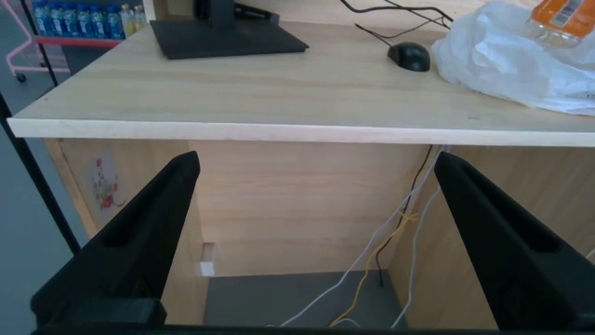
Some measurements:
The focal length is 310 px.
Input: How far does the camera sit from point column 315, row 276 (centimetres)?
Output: 121.4 cm
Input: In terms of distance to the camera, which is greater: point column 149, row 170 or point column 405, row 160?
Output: Point column 405, row 160
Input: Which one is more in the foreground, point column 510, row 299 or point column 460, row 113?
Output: Point column 510, row 299
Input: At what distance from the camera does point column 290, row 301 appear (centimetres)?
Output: 114.6 cm
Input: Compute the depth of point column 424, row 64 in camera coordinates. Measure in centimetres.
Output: 47.1 cm
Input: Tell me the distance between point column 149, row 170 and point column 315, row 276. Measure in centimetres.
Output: 85.8 cm
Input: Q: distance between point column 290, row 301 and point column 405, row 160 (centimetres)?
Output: 66.5 cm
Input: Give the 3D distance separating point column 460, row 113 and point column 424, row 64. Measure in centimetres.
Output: 15.8 cm
